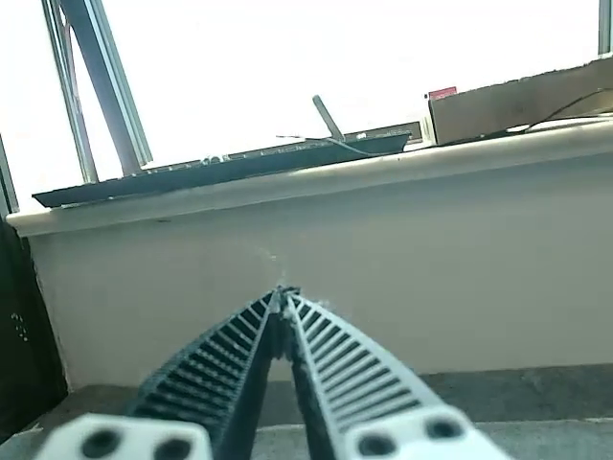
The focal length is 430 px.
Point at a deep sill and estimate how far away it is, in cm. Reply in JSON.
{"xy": [588, 139], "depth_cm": 43.4}
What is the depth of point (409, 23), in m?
0.705
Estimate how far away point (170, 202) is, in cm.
52.4
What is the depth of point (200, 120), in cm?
74.9
